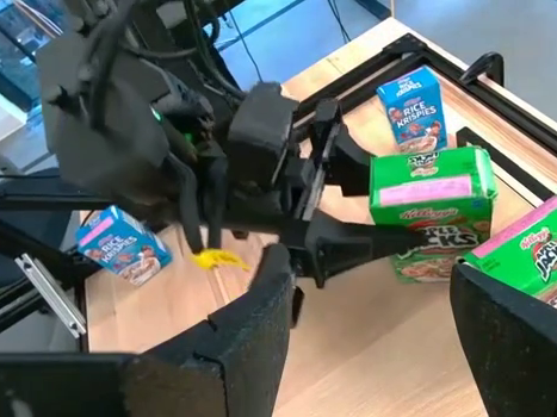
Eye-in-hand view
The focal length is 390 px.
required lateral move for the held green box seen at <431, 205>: right
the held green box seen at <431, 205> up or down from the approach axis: down
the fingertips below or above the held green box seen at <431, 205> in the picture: below
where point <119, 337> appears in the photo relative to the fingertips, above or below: below
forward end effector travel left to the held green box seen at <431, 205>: 12.3 centimeters
